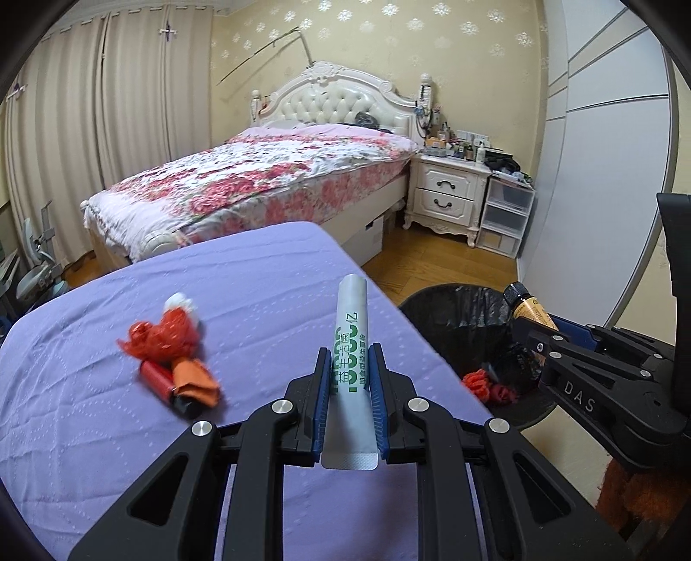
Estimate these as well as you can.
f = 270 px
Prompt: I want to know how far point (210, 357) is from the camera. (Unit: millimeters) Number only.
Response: 214

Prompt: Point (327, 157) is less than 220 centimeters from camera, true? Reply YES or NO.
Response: YES

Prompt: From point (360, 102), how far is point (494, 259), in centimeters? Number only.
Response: 163.3

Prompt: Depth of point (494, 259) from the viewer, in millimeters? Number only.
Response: 1610

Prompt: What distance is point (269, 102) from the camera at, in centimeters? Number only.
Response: 221.3

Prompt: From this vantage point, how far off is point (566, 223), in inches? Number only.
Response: 28.3

